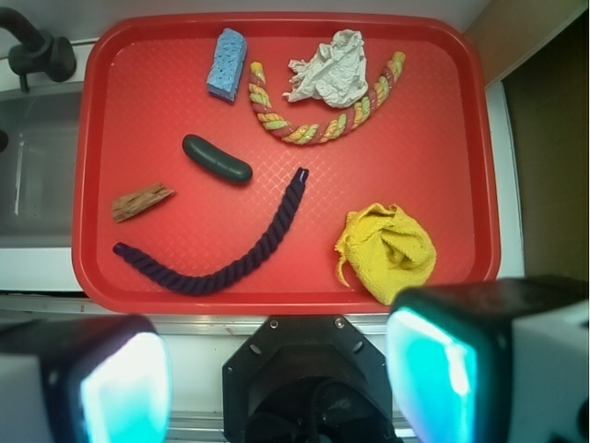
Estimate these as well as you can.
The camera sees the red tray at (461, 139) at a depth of 12.5 in.
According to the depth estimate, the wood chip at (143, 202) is 11.5 in from the camera.
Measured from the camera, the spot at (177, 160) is 12.1 in away.
